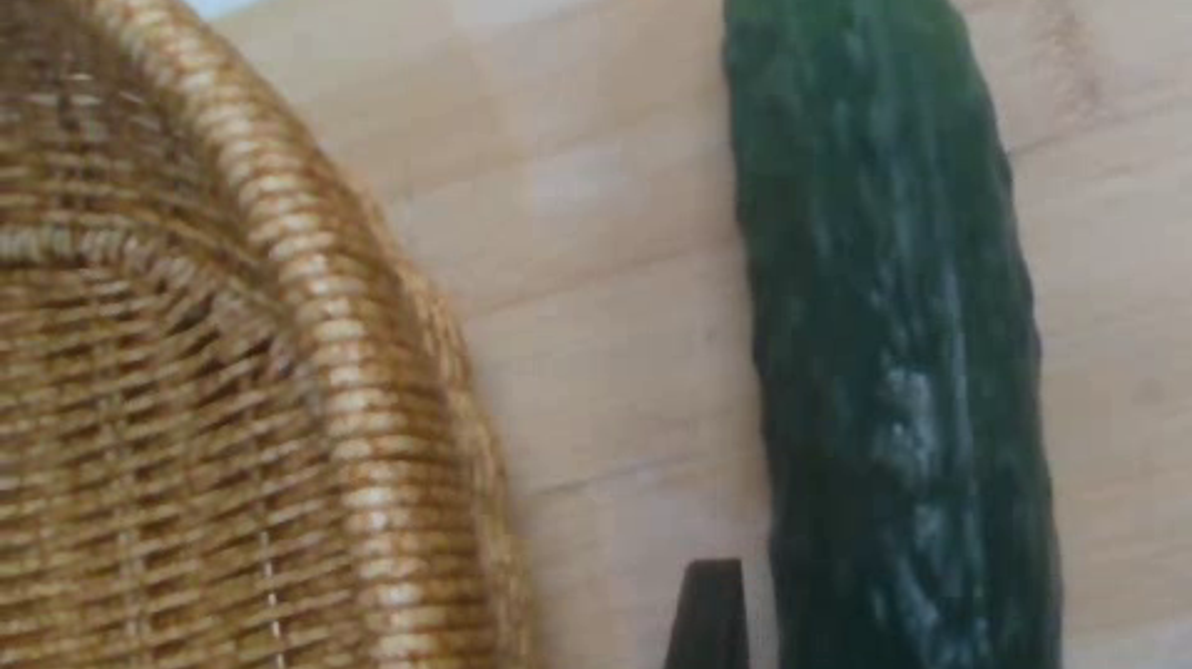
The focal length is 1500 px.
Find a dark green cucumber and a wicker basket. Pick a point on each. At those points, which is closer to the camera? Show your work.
Dark green cucumber: pixel (892, 302), depth: about 19.4 cm
Wicker basket: pixel (262, 583), depth: about 24.8 cm
Compare the depths: 19.4 < 24.8
Answer: dark green cucumber
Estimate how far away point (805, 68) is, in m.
0.20
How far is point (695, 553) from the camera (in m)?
0.23
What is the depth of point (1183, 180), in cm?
21.7
